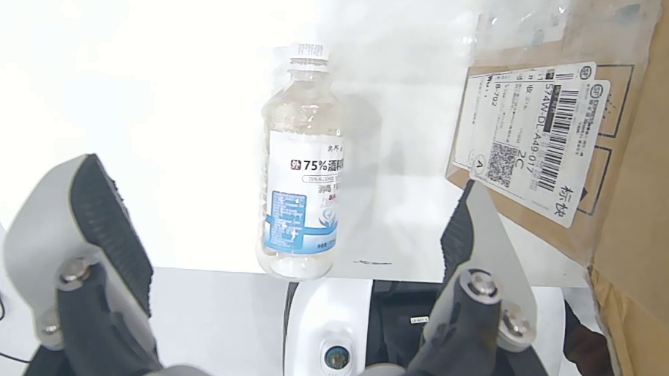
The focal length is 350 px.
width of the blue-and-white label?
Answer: Around 2.0 in across.
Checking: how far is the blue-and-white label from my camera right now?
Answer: Estimated at 9.7 in.
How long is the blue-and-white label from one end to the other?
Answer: About 3.5 in.
